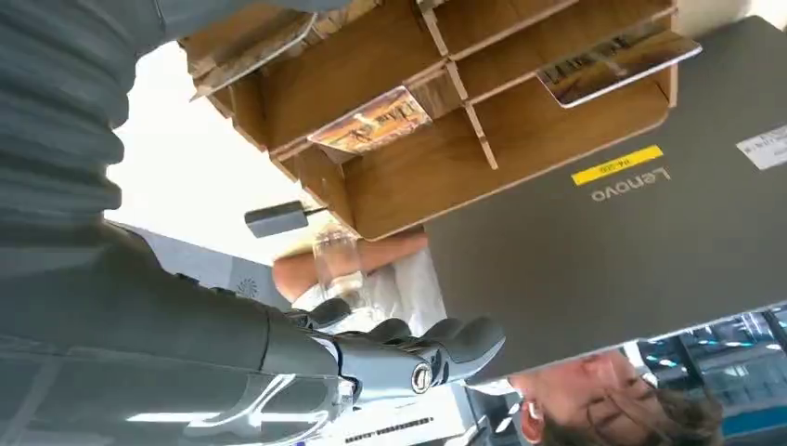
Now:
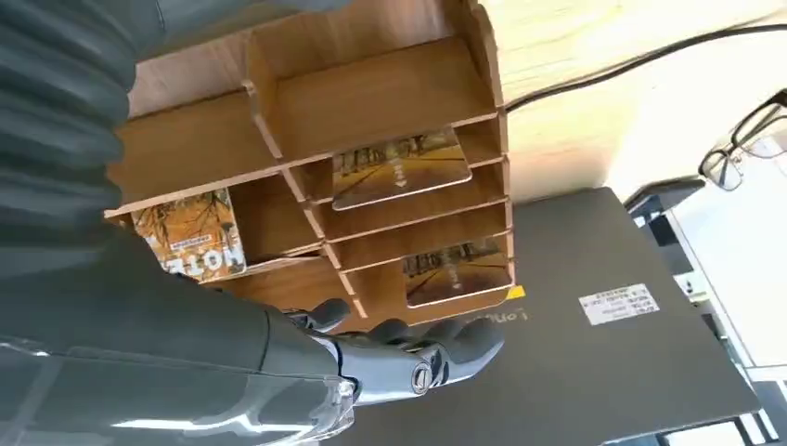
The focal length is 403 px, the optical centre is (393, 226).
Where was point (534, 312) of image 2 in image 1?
[678, 169]
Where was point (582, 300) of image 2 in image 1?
[741, 145]
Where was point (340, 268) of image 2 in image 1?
[466, 98]
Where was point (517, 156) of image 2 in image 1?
out of view
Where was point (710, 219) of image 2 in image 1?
out of view
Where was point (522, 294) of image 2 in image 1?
[658, 153]
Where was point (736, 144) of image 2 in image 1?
out of view
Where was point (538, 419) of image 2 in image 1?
[705, 279]
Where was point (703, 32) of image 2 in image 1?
out of view
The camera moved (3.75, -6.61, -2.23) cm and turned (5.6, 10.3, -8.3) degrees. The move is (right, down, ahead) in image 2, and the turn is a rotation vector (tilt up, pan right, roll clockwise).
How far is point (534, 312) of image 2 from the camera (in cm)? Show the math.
Same point in image 1: (678, 169)
Lens distortion: small
Corrected for the turn = (678, 169) rotated by (-5.6, -10.3, 8.3) degrees = (582, 245)
Disparity in y = 245 - 312 = -67 px
Pixels from centre = 245 - 226 = 19 px
Depth = (focal length * move down - pixels from centre * move ahead) / disparity = (403 * (-6.61) - 19 * (-2.23)) / (-67) = (-2663.83 - (-42.37)) / (-67) = -2621.46 / (-67) = 39.1 cm
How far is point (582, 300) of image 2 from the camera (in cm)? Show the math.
Same point in image 1: (741, 145)
Lens distortion: small
Corrected for the turn = (741, 145) rotated by (-5.6, -10.3, 8.3) degrees = (633, 232)
Disparity in y = 232 - 300 = -68 px
Pixels from centre = 232 - 226 = 6 px
Depth = (focal length * move down - pixels from centre * move ahead) / disparity = (403 * (-6.61) - 6 * (-2.23)) / (-68) = (-2663.83 - (-13.38)) / (-68) = -2650.45 / (-68) = 39.0 cm
